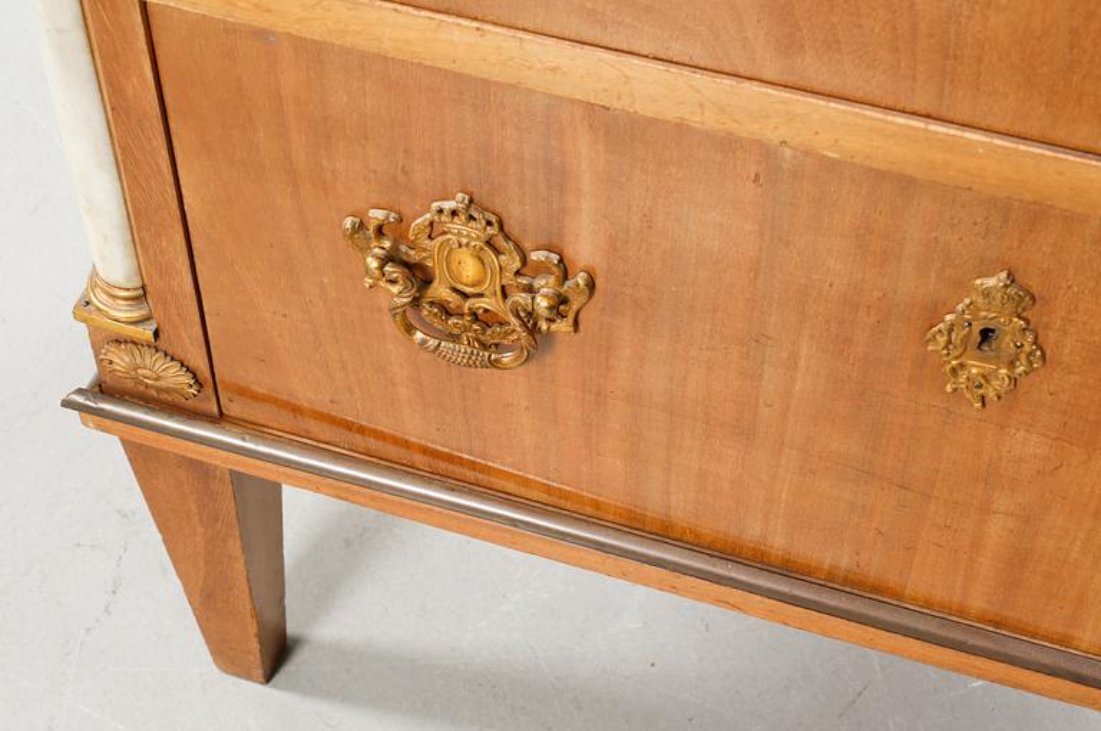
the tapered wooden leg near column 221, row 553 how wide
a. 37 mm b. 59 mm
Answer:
b. 59 mm
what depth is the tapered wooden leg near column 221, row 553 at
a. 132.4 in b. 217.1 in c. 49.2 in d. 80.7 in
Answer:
c. 49.2 in
